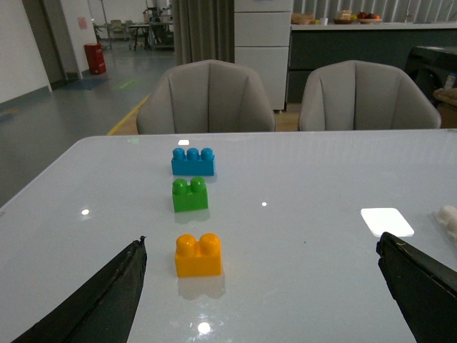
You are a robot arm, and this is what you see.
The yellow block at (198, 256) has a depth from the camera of 38.0cm.
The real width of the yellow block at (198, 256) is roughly 6.2cm.
